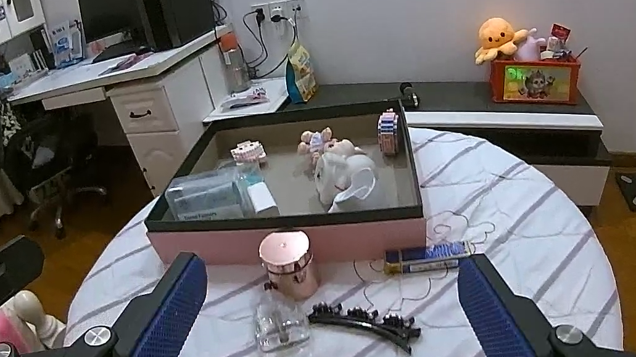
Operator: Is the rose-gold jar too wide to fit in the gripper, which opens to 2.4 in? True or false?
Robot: False.
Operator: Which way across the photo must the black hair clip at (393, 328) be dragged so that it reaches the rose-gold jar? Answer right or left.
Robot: left
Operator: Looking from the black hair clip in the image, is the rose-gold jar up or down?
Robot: up
